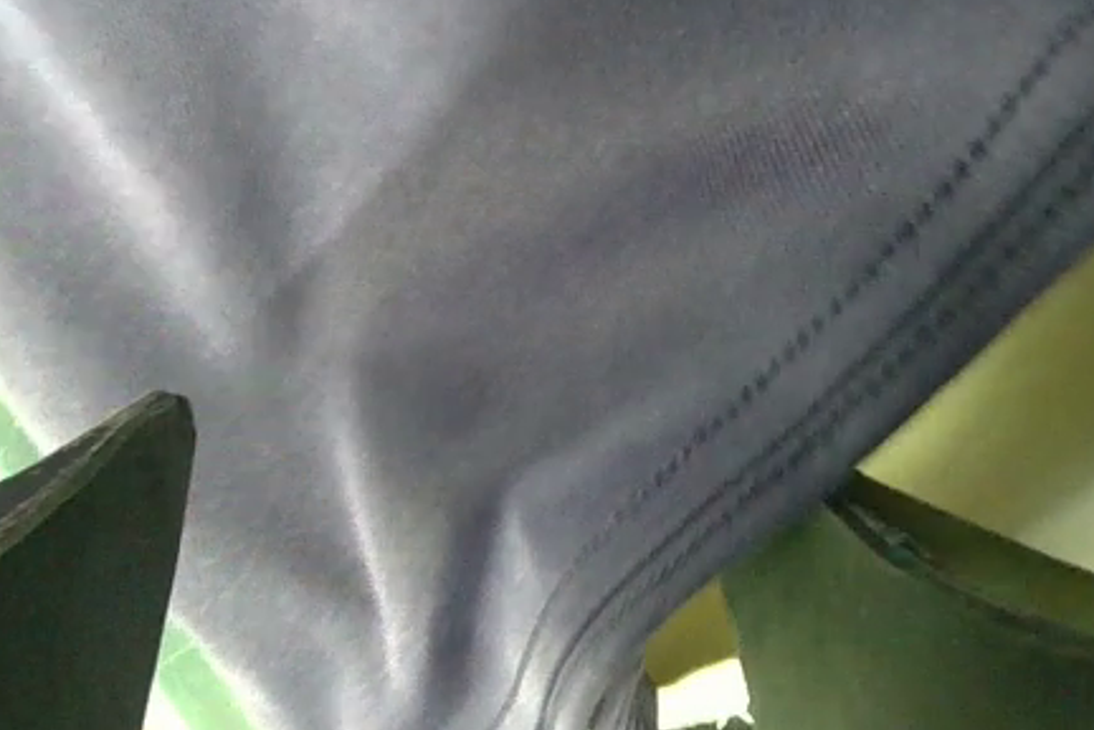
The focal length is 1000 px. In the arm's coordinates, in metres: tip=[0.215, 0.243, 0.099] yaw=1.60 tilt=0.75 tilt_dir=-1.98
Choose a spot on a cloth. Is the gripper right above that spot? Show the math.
Cloth: pixel (540, 92)
Going straight down, the gripper lands at: (441, 424)
Gap right in the picture ≈ 0.016 m
Gap up in the picture ≈ 0.056 m
Picture right, in the arm's axes = (cos(yaw), sin(yaw)) = (cos(1.60), sin(1.60)) = (-0.029, 1.000)
Picture up, in the arm's axes = (-sin(yaw), cos(yaw)) = (-1.000, -0.029)
Move = gap right × picture right + gap up × picture up = 0.016 × (-0.029, 1.000) + 0.056 × (-1.000, -0.029) = (-0.056, 0.014) m
Target = tip + move = (0.215, 0.243) + (-0.056, 0.014) = (0.159, 0.257) m
Distance to move = √((-0.056)² + 0.014²) = 0.058 m
Lined up (within 0.02 m)? 0.058 ≥ 0.02, so no
